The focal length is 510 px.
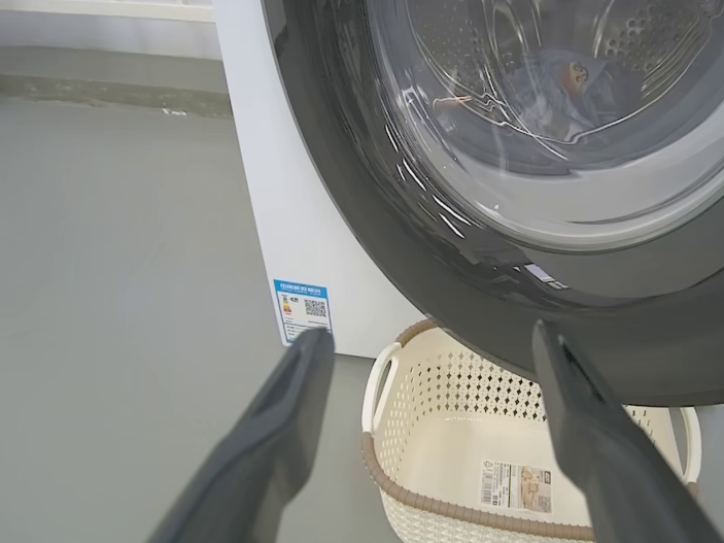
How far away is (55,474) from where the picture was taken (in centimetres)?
58.6

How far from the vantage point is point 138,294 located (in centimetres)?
80.3

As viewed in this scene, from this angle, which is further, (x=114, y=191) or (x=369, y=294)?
(x=114, y=191)

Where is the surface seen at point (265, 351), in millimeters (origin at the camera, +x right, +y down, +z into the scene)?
(-126, 107, 699)

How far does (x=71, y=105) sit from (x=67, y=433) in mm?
1021

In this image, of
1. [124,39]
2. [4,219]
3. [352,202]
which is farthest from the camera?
[124,39]

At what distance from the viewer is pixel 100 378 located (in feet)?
2.242

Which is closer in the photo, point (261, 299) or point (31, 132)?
point (261, 299)

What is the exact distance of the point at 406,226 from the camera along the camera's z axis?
448mm

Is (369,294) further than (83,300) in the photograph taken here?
No

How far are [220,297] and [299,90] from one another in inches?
17.45

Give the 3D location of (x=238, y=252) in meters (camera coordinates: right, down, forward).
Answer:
(-0.201, -0.030, 0.871)

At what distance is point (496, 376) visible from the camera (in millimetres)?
562

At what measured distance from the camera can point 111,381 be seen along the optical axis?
2.221ft

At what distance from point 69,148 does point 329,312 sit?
2.892 ft

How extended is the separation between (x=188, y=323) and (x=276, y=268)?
0.224 m

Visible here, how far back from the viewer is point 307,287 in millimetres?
607

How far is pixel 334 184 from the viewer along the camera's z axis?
1.538 ft

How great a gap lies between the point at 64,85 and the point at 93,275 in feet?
2.336

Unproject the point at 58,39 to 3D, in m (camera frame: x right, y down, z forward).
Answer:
(-0.764, -0.587, 1.349)

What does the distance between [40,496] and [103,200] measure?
59.9 cm

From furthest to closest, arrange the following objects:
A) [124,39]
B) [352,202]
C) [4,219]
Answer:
1. [124,39]
2. [4,219]
3. [352,202]

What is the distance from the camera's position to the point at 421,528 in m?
0.401
